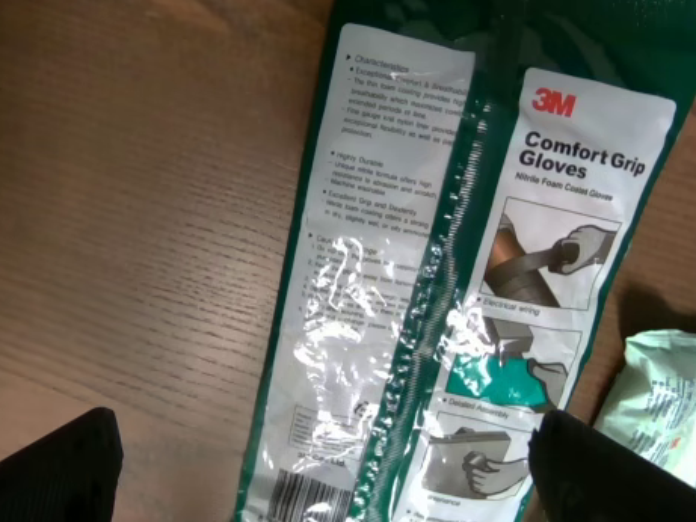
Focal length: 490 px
Determine the distance from the spot at pixel <49, 376> to the spot at pixel <70, 427>. [m] Leave out the unit.
0.178
I'd like the distance from the camera to the spot at pixel <118, 294>. [m] Leave out the unit.
0.215
The spot at pixel <492, 252> — depth (m)? Leave out the unit.
0.193
Need depth of the spot at pixel <609, 73> from the camera. [m] Leave out the unit.
0.182
Is the spot at pixel <70, 427> nearer than 0.16 m to the camera or not? (yes/no)
yes
